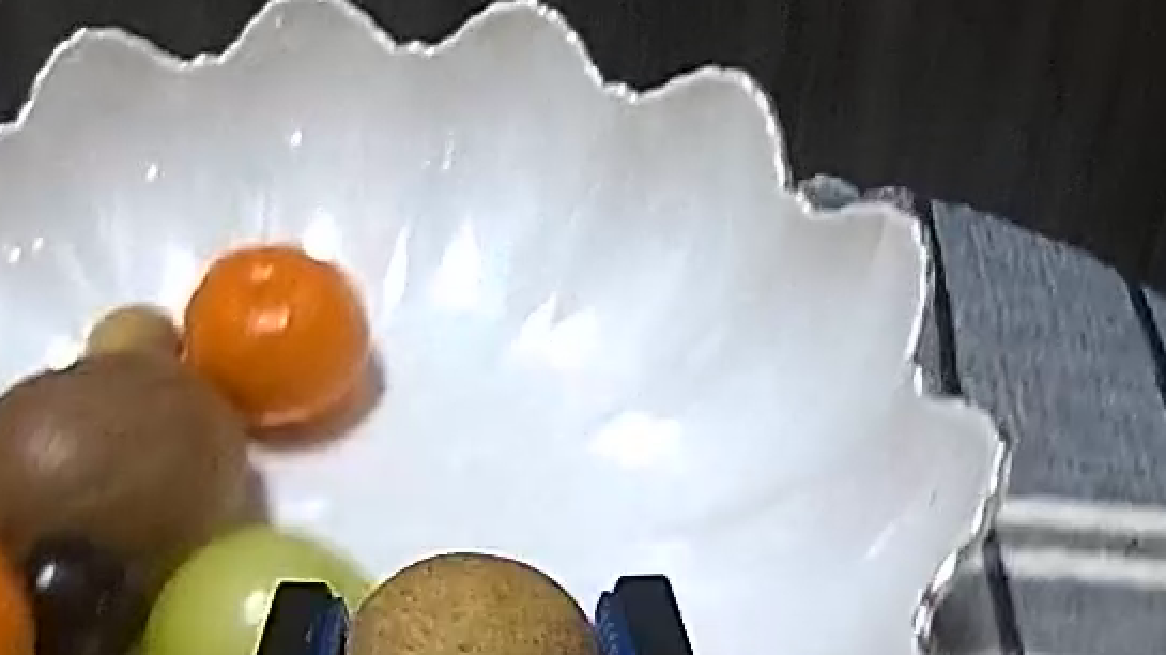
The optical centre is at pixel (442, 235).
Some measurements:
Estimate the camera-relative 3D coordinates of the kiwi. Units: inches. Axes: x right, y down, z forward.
(-3.0, 1.5, 10.4)

